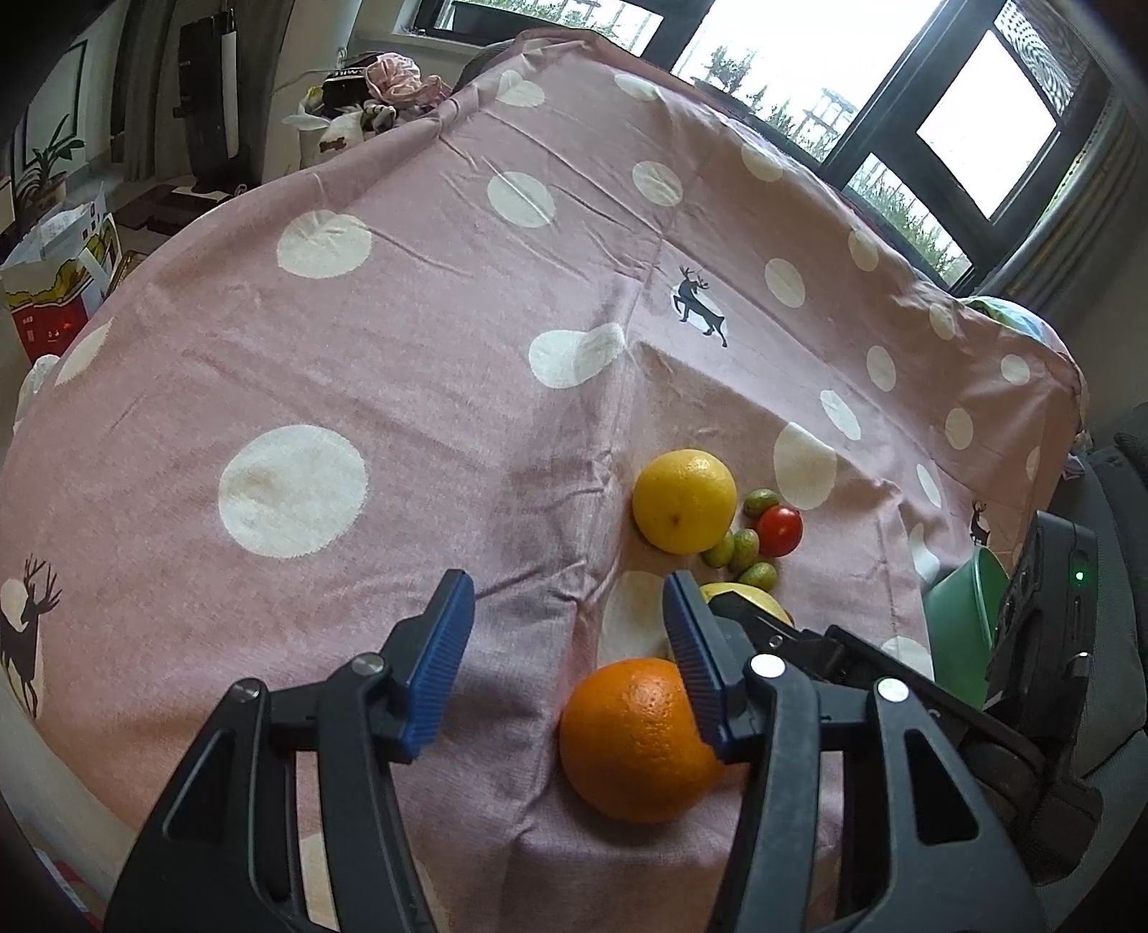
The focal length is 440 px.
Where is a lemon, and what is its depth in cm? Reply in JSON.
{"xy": [683, 503], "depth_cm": 19.4}
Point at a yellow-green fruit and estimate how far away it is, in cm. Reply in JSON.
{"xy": [719, 555], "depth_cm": 22.4}
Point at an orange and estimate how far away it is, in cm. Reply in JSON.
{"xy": [636, 756], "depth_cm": 11.2}
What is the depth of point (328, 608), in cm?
14.1
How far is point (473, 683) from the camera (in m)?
0.13
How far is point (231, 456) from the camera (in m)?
0.15
